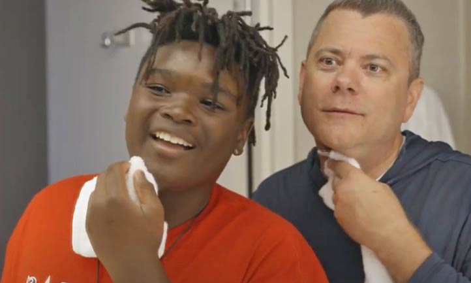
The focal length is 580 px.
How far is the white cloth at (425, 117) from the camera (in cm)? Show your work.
Endpoints: (401, 126), (455, 148)
Physical size ≈ 14.9 cm
Size in pixels = √((455 − 401)² + (148 − 126)²) = 58 px
Distance = focal length × physical size ÷ size in pixels = 580 × 14.9 ÷ 58 = 149.0 cm
